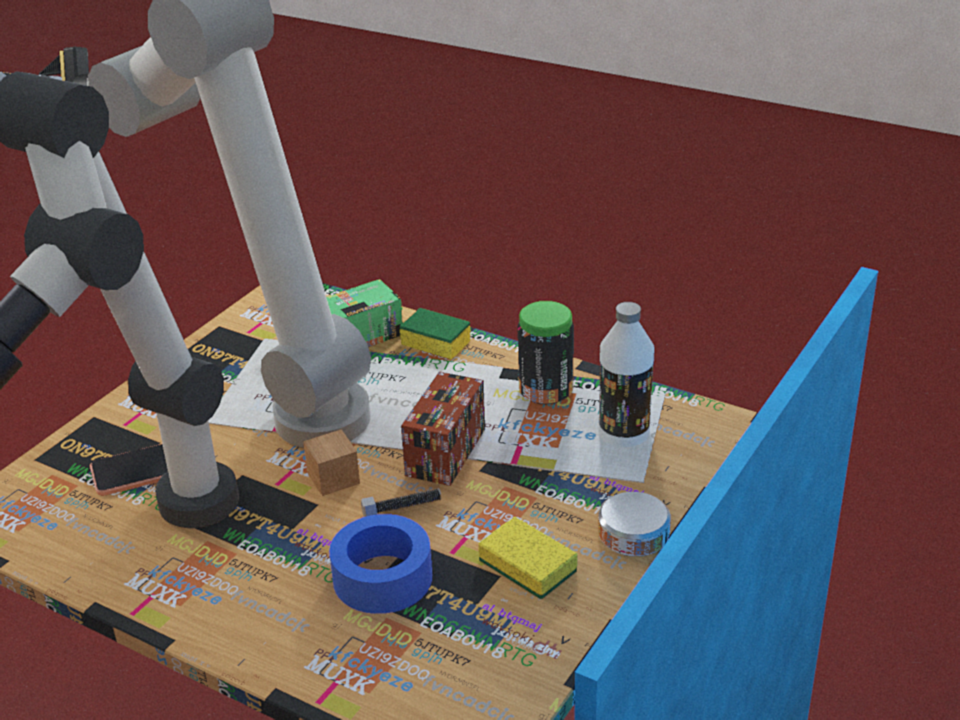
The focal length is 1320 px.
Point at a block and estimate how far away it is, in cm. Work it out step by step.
Location: (331, 462)
Edge pixels: (323, 435), (340, 489)
Apparent size = √((340 - 323)² + (489 - 435)²) = 57 px
Actual size ≈ 7.2 cm
Depth = focal length × actual size / apparent size = 1320 × 7.2 / 57 = 166.7 cm
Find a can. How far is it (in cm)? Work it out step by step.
Location: (634, 524)
Edge pixels: (598, 524), (669, 524)
Apparent size = 669 - 598 = 71 px
Actual size ≈ 8.3 cm
Depth = focal length × actual size / apparent size = 1320 × 8.3 / 71 = 154.3 cm
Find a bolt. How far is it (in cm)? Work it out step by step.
Location: (398, 502)
Edge pixels: (362, 508), (440, 492)
Apparent size = √((440 - 362)² + (508 - 492)²) = 80 px
Actual size ≈ 9.9 cm
Depth = focal length × actual size / apparent size = 1320 × 9.9 / 80 = 163.3 cm
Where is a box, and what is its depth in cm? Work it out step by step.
Location: (443, 428)
Edge pixels: (412, 477), (473, 378)
Apparent size = √((473 - 412)² + (477 - 378)²) = 116 px
Actual size ≈ 15.2 cm
Depth = focal length × actual size / apparent size = 1320 × 15.2 / 116 = 173.0 cm
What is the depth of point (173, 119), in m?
4.667
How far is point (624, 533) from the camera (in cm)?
153.9
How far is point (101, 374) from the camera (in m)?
3.346
